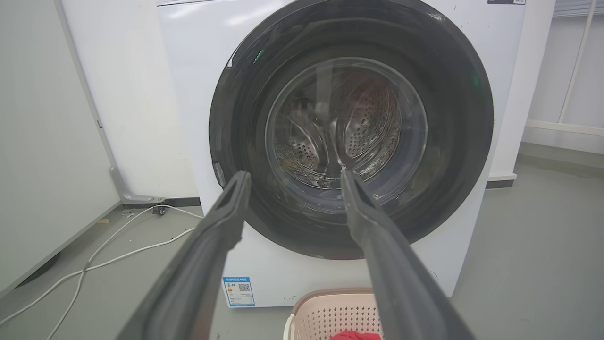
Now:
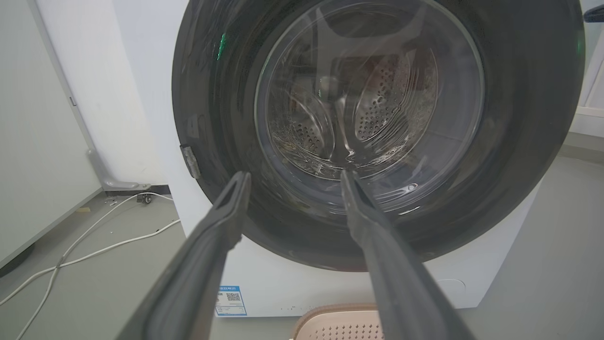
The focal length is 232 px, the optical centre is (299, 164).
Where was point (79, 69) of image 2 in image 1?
[107, 97]
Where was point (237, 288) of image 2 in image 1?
[247, 279]
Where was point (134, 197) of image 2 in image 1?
[150, 209]
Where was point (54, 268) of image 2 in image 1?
[81, 271]
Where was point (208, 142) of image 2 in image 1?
[232, 160]
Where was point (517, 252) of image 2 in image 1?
[491, 253]
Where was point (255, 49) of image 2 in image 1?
[266, 96]
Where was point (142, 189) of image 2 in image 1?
[157, 202]
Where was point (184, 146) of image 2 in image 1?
[215, 162]
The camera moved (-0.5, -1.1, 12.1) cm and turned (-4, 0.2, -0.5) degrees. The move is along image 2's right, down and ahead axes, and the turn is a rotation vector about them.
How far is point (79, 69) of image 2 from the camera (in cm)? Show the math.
Match in image 1: (107, 97)
Lens distortion: too large to triangulate
Depth ≈ 82.8 cm
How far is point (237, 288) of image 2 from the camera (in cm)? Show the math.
Match in image 1: (247, 279)
Lens distortion: small
With the camera's turn undone = (247, 279) rotated by (4, -0.2, 0.5) degrees = (247, 259)
Disparity in y = 259 - 288 = -29 px
Pixels from centre = 259 - 164 = 95 px
Depth = (focal length * move down - pixels from centre * move ahead) / disparity = (232 * (-1.1) - 95 * 12.1) / (-29) = (-255.2 - 1149.5) / (-29) = -1404.7 / (-29) = 48.4 cm
